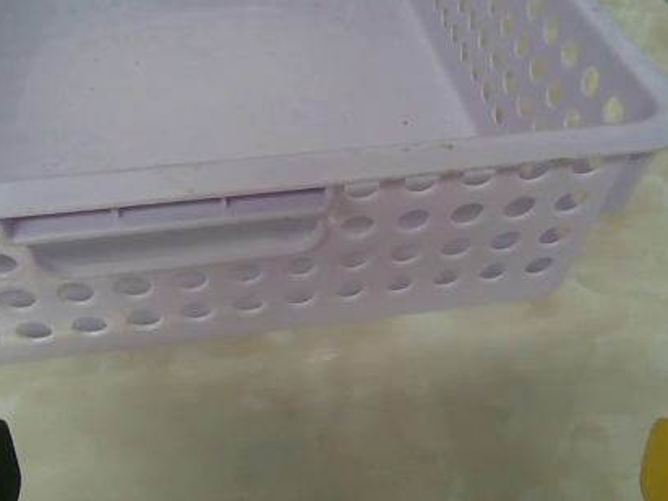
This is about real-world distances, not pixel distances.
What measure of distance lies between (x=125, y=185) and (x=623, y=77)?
131mm

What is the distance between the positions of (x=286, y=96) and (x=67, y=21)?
0.420 feet

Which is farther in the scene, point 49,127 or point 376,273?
point 49,127

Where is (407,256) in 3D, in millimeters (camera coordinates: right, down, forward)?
(20, 2, 178)

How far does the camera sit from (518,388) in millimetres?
196

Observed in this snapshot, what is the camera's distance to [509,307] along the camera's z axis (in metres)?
0.22

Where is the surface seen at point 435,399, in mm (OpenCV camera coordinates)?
(30, 44, 193)

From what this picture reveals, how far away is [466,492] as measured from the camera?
0.577 ft

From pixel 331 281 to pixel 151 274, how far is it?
0.05 m

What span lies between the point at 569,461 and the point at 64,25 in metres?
0.30

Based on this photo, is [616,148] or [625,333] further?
[625,333]

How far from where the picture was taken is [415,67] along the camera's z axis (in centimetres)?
30.0

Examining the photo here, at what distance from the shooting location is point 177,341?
0.20m

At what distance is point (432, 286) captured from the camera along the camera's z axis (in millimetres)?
196

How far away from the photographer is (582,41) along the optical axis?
187 millimetres

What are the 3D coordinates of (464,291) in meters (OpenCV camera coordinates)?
(0.041, 0.013, 0.203)

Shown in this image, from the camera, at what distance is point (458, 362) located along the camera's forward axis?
0.661ft

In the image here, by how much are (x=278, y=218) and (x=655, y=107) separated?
0.316 ft

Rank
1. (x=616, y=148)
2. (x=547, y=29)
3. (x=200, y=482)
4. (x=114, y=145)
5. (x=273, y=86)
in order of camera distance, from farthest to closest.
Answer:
(x=273, y=86) → (x=114, y=145) → (x=547, y=29) → (x=200, y=482) → (x=616, y=148)

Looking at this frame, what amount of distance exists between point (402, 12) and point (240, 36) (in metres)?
0.09

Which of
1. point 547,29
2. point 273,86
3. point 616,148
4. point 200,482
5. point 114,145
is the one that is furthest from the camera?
point 273,86

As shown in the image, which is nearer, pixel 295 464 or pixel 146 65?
pixel 295 464

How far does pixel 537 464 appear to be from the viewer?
0.594 ft
